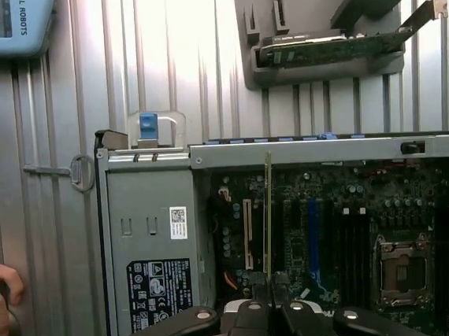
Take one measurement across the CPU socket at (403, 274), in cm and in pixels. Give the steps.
Real size: about 8.4 cm
Edge pixels: (402, 241), (404, 305)
Apparent size = sqrt((404 - 402)^2 + (305 - 241)^2) = 64 px
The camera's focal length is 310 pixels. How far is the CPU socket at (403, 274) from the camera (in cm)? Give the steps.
Distance = focal length * real size / apparent size = 310 * 8.4 / 64 = 40.7 cm
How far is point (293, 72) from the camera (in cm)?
39.0
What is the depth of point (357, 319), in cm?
9.3
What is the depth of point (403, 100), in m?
0.408
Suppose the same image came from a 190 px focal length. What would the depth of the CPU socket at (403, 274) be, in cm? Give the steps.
Distance = focal length * real size / apparent size = 190 * 8.4 / 64 = 24.9 cm
